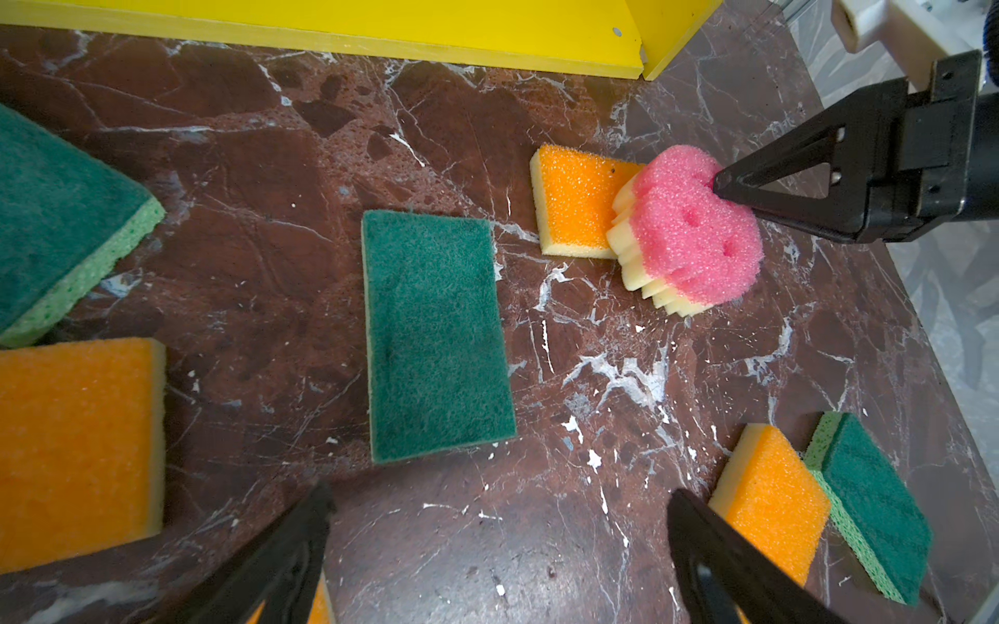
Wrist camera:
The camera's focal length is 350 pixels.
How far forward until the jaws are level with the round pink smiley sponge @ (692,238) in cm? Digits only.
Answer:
15.2
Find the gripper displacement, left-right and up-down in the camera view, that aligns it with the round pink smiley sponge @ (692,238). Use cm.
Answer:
12.5 to the right and 2.7 up
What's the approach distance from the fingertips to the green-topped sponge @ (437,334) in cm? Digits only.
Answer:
9.4
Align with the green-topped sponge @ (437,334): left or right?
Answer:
left
